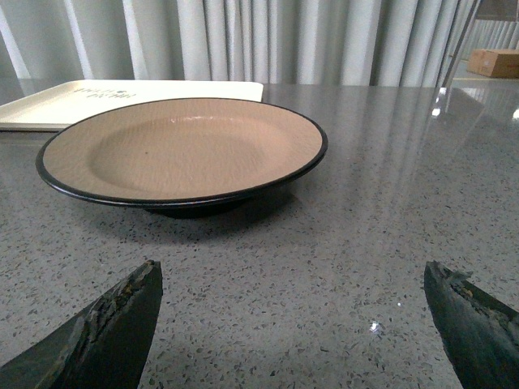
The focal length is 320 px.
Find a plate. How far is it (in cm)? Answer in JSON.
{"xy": [182, 149], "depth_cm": 31.4}
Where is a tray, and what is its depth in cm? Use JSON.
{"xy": [49, 100], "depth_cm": 54.3}
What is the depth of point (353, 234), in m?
0.232
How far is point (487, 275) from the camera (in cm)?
19.7
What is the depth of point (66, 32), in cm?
69.5
